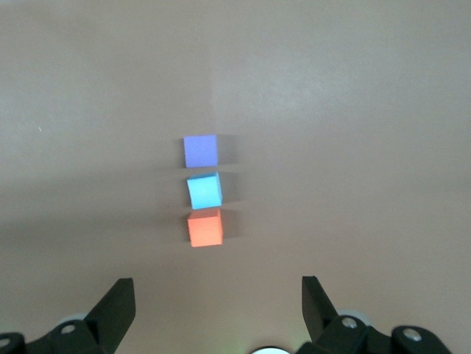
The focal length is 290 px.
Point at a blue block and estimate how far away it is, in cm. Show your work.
Pixel: (200, 147)
Endpoints: (184, 152), (217, 150)
Size in pixels = √((217 − 184)² + (152 − 150)²) = 33 px
Real size ≈ 6.3 cm
Distance = focal length × real size / size in pixels = 290 × 6.3 / 33 = 55.4 cm
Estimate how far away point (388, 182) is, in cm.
62.8
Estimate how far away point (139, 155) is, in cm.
61.3
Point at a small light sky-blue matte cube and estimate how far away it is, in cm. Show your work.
Pixel: (203, 186)
Endpoints: (202, 174), (207, 207)
Size in pixels = √((207 − 202)² + (207 − 174)²) = 33 px
Real size ≈ 6.8 cm
Distance = focal length × real size / size in pixels = 290 × 6.8 / 33 = 59.8 cm
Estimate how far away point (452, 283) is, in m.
0.677
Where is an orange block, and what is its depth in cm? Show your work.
Pixel: (204, 224)
Endpoints: (203, 209), (207, 245)
Size in pixels = √((207 − 203)² + (245 − 209)²) = 36 px
Real size ≈ 7.7 cm
Distance = focal length × real size / size in pixels = 290 × 7.7 / 36 = 62.0 cm
